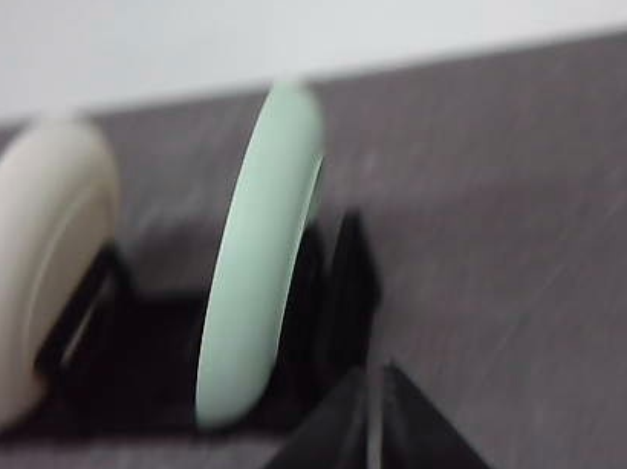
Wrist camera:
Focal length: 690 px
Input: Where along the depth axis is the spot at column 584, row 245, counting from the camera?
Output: 18.3 in
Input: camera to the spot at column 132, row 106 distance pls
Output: 32.6 in
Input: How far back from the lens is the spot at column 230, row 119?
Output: 29.1 in
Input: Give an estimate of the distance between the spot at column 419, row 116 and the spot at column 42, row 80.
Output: 18.2 in
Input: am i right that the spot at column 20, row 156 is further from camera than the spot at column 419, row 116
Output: No
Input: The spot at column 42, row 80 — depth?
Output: 33.0 in
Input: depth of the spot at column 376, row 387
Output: 4.7 in
